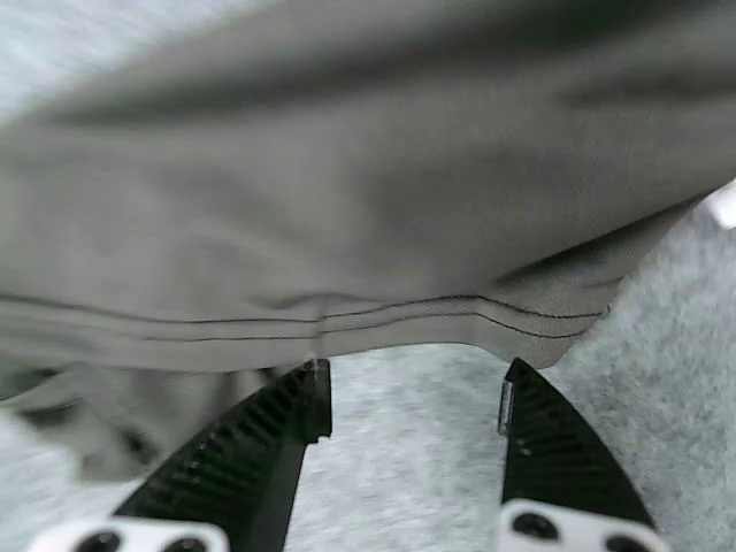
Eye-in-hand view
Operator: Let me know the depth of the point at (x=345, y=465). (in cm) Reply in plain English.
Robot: The distance between the lens and the point at (x=345, y=465) is 20.1 centimeters.
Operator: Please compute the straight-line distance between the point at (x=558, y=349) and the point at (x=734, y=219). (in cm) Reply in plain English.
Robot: As the crow flies, the point at (x=558, y=349) to the point at (x=734, y=219) is 7.3 centimeters.
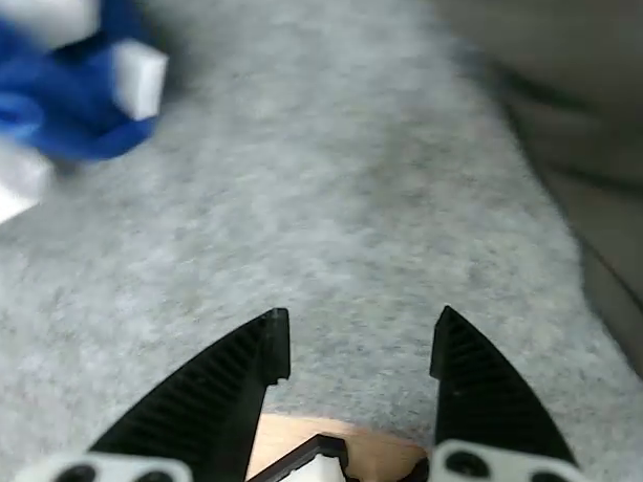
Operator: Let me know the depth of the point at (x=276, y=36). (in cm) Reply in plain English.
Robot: The distance between the lens and the point at (x=276, y=36) is 13.3 centimeters.
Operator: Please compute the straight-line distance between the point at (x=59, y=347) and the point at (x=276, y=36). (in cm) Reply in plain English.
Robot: As the crow flies, the point at (x=59, y=347) to the point at (x=276, y=36) is 14.2 centimeters.
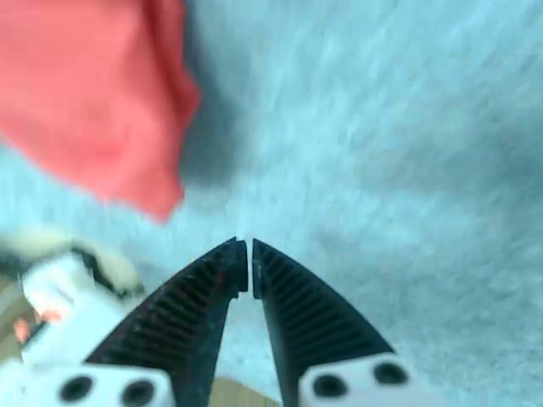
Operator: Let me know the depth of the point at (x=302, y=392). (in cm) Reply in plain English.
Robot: The distance between the lens and the point at (x=302, y=392) is 7.3 centimeters.
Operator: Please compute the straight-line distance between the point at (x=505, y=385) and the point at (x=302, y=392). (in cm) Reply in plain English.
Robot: As the crow flies, the point at (x=505, y=385) to the point at (x=302, y=392) is 18.7 centimeters.
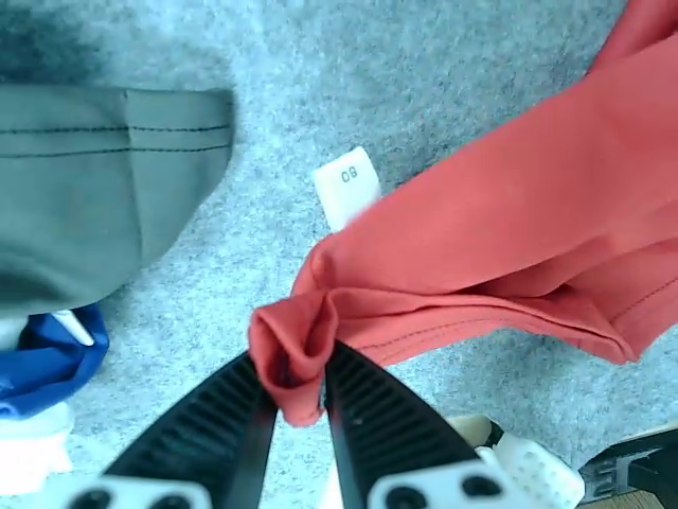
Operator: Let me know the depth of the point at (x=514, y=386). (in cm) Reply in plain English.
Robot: The distance between the lens and the point at (x=514, y=386) is 23.4 centimeters.
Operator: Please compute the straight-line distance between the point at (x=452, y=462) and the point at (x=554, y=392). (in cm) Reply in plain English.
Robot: As the crow flies, the point at (x=452, y=462) to the point at (x=554, y=392) is 18.3 centimeters.
